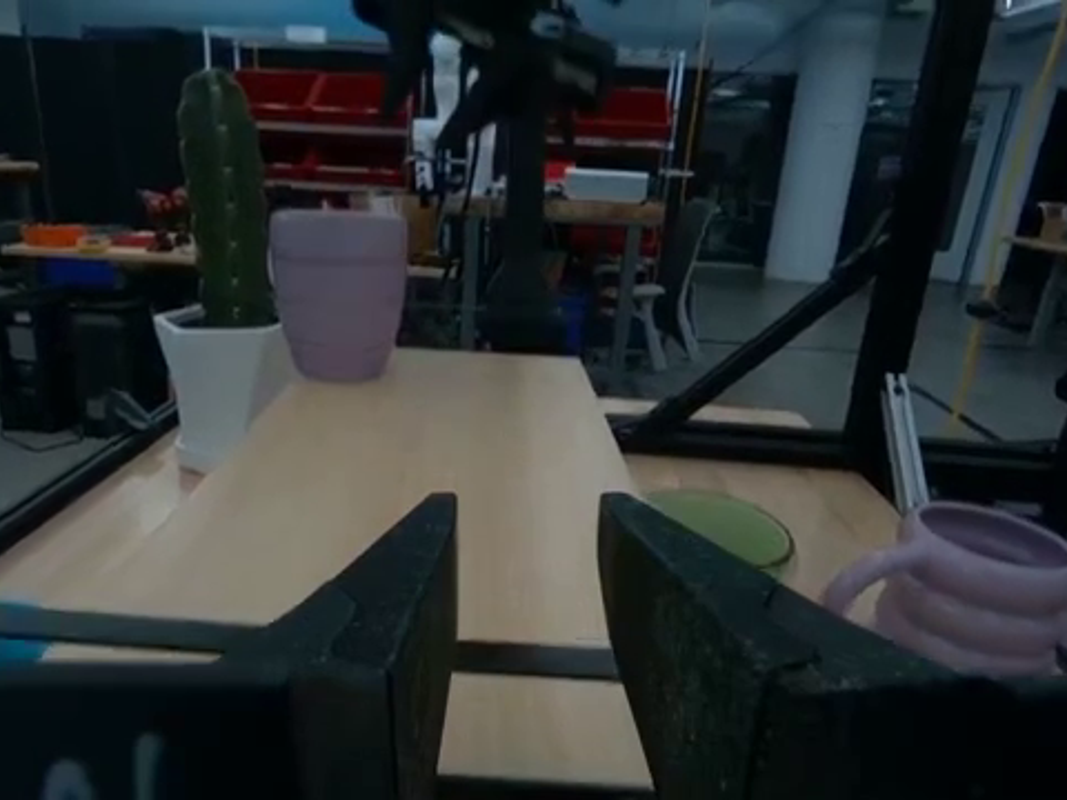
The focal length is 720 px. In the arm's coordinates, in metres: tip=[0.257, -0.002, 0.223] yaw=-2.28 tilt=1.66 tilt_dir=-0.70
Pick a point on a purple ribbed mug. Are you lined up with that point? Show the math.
Purple ribbed mug: at (985, 576)
Spot straight below the gripper: below the picture
Gap right in the picture ~ 0.262 m
Gap up in the picture ~ 0.233 m
Picture right, in the arm's axes = (cos(yaw), sin(yaw)) = (cos(-2.28), sin(-2.28)) = (-0.651, -0.759)
Picture up, in the arm's axes = (-sin(yaw), cos(yaw)) = (0.759, -0.651)
Move = gap right * picture right + gap up * picture up = 0.262 * (-0.651, -0.759) + 0.233 * (0.759, -0.651) = (0.006, -0.351) m
New position = tip + move = (0.257, -0.002) + (0.006, -0.351) = (0.263, -0.353) m
Distance to move = sqrt(0.006**2 + (-0.351)**2) = 0.351 m
Lined up (within 0.02 m)? 0.351 >= 0.02, so no
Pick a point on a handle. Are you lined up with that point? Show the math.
Handle: at (896, 558)
Spot straight below the gripper: below the picture
Gap right in the picture ~ 0.228 m
Gap up in the picture ~ 0.255 m
Picture right, in the arm's axes = (cos(yaw), sin(yaw)) = (cos(-2.28), sin(-2.28)) = (-0.651, -0.759)
Picture up, in the arm's axes = (-sin(yaw), cos(yaw)) = (0.759, -0.651)
Move = gap right * picture right + gap up * picture up = 0.228 * (-0.651, -0.759) + 0.255 * (0.759, -0.651) = (0.045, -0.339) m
New position = tip + move = (0.257, -0.002) + (0.045, -0.339) = (0.302, -0.341) m
Distance to move = sqrt(0.045**2 + (-0.339)**2) = 0.342 m
Lined up (within 0.02 m)? 0.342 >= 0.02, so no
